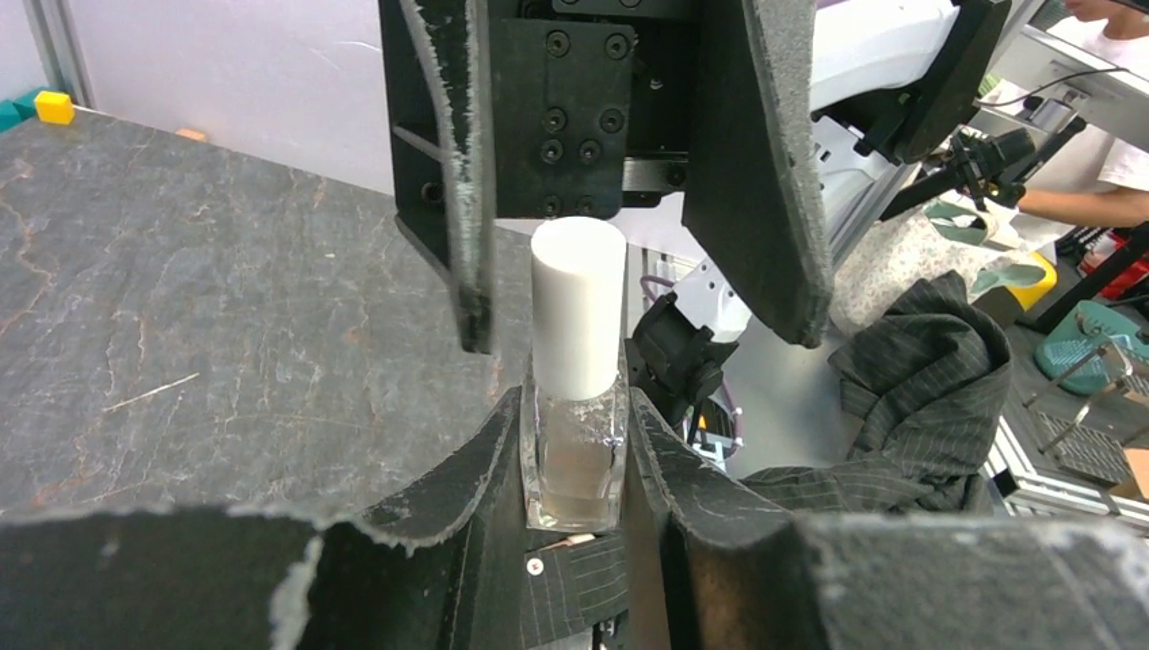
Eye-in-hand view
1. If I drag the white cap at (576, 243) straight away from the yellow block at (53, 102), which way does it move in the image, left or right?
right
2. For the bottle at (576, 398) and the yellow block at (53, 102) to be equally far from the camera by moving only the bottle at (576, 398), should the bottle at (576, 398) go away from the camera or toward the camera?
away from the camera
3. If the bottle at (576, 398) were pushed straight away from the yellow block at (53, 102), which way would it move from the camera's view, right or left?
right
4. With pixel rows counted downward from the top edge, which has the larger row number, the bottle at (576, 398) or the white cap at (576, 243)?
the bottle
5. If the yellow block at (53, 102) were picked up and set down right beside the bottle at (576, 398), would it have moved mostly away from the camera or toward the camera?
toward the camera
